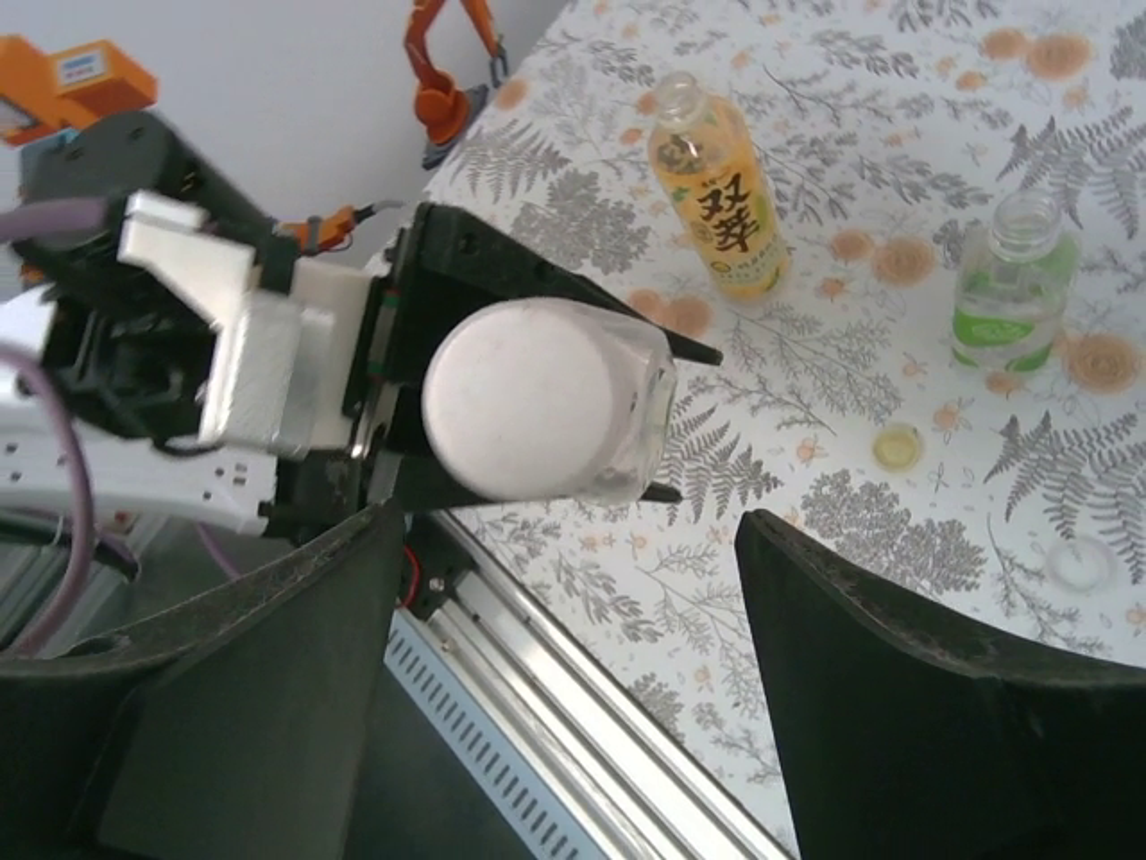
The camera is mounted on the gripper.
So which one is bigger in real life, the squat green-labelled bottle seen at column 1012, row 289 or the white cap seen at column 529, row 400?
the squat green-labelled bottle
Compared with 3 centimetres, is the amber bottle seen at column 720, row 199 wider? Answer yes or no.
yes
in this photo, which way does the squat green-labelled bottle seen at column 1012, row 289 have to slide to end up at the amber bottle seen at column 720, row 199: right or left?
left
